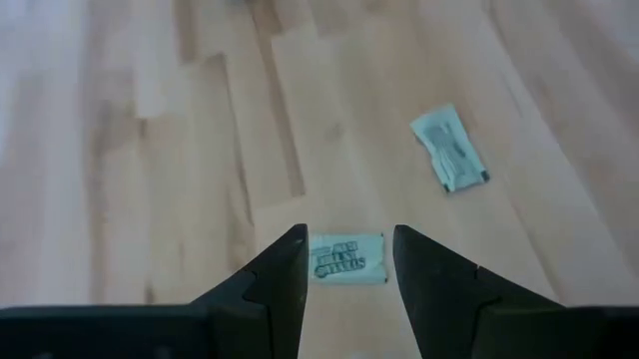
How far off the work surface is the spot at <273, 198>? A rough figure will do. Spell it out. Zero centimetres.
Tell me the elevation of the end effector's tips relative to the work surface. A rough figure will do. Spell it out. Eleven centimetres.
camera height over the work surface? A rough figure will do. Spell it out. Twenty-two centimetres.
